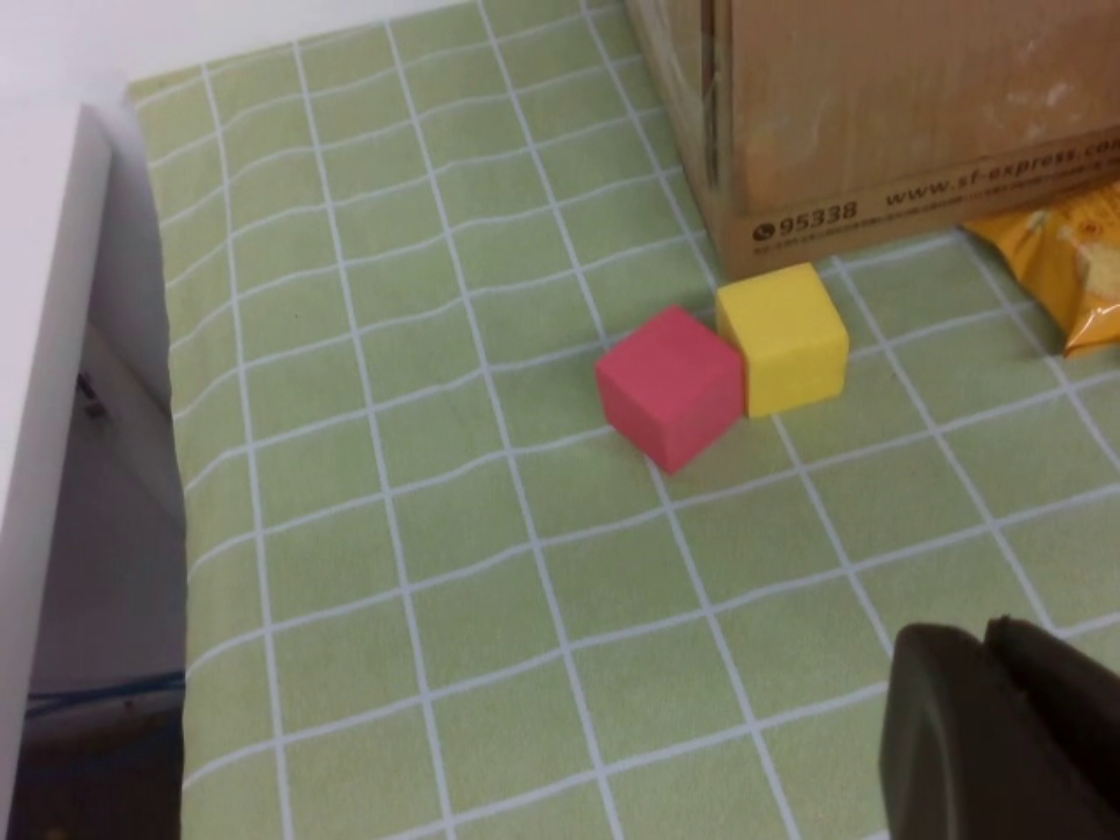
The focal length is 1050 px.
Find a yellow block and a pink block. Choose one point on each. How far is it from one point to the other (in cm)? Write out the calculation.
Yellow block: pixel (779, 315), depth ≈ 38.1 cm
Pink block: pixel (671, 380), depth ≈ 37.2 cm
Difference across the image ≈ 4.6 cm
Depth difference = 38.1 - 37.2 = 0.9 cm
Distance = √(difference across the image² + depth difference²) = √(4.6² + 0.9²) = 4.7 cm
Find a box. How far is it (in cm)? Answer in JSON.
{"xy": [842, 126], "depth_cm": 37.4}
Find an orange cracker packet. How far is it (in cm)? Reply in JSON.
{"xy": [1059, 249], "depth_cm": 39.7}
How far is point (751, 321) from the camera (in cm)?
38.2
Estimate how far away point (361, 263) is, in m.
0.487
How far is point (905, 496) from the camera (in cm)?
37.4
